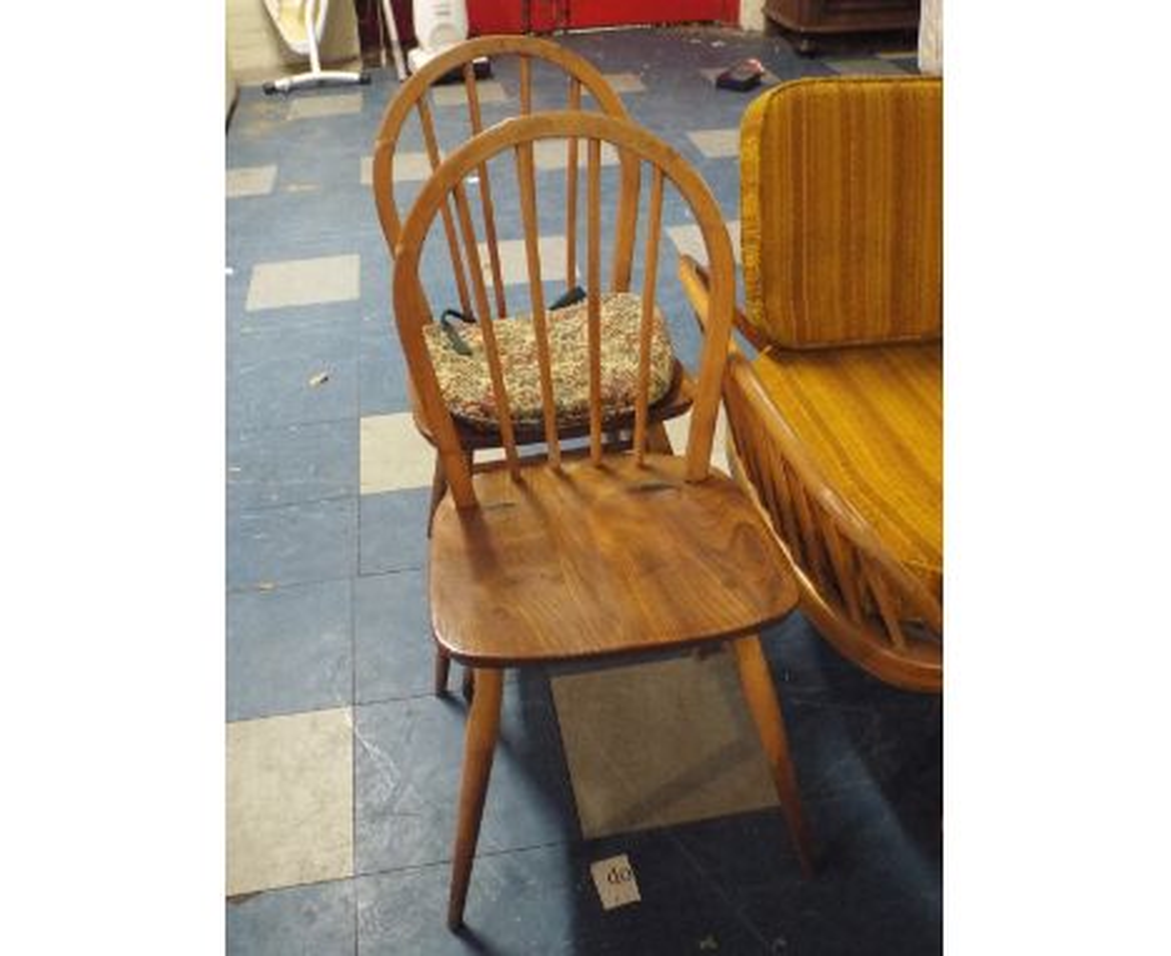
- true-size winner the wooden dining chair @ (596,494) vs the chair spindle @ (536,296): The wooden dining chair
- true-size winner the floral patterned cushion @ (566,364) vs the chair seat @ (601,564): The chair seat
